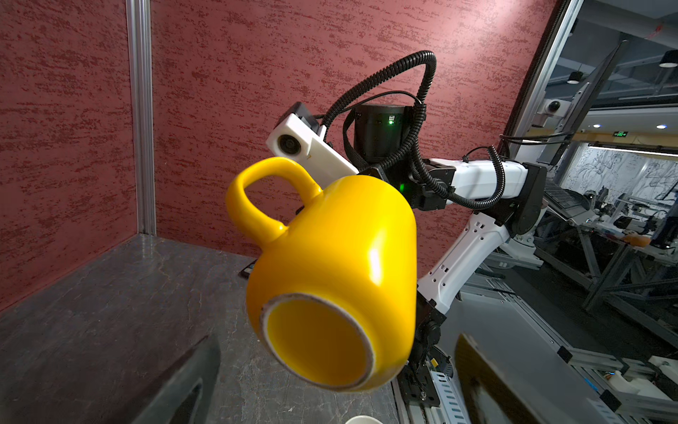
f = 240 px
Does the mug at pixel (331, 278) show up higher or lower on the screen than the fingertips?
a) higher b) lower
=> a
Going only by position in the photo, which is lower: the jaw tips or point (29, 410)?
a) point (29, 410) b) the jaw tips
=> a
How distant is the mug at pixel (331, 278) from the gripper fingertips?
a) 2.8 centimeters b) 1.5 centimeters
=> a
